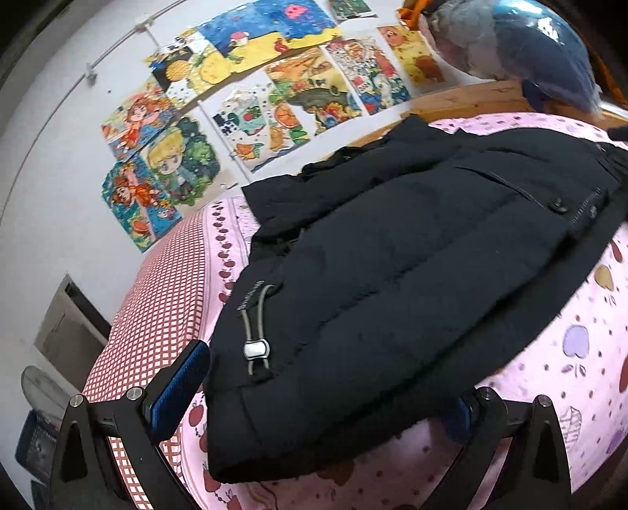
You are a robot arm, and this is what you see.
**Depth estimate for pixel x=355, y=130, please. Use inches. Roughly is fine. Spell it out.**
thirty-three inches

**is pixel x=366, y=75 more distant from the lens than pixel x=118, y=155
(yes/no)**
yes

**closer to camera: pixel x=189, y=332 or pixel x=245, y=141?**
pixel x=189, y=332

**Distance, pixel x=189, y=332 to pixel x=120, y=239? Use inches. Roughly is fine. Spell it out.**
thirty-five inches

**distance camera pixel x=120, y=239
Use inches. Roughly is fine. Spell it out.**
thirty inches

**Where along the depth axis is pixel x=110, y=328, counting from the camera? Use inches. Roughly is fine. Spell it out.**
thirty-five inches

